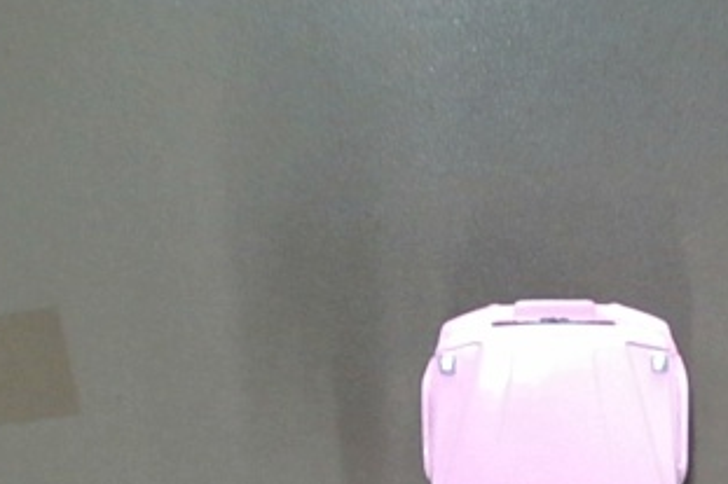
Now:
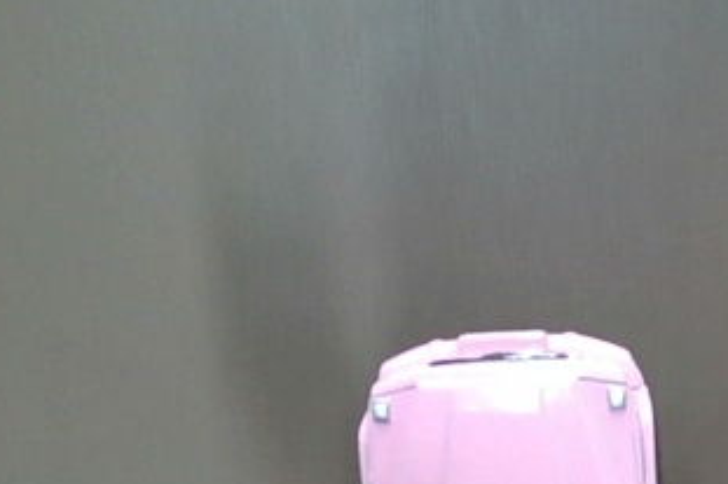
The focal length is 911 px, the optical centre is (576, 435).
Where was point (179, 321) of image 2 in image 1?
out of view
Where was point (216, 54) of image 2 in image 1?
[333, 464]
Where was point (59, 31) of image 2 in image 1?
[206, 444]
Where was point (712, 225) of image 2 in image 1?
out of view
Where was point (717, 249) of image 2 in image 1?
out of view
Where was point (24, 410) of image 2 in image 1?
out of view
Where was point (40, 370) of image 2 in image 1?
out of view
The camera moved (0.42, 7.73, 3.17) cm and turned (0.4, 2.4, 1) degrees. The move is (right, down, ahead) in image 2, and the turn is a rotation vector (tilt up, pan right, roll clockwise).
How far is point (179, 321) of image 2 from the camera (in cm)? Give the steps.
Match in image 1: out of view, so can't triangulate
Depth ~ 16.9 cm
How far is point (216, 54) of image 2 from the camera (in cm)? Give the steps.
Match in image 1: (333, 464)
Lens distortion: small
Without the rotation = (333, 464) rotated by (-0.4, -2.4, -1) degrees = (292, 475)
Parallax in y = 475 - 54 = 421 px
Pixels from centre = 475 - 435 = 40 px
Depth = (focal length * move down - pixels from centre * move ahead) / parallax = (911 * 7.73 - 40 * 3.17) / 421 = (7042.03 - 126.8) / 421 = 6915.23 / 421 = 16.4 cm
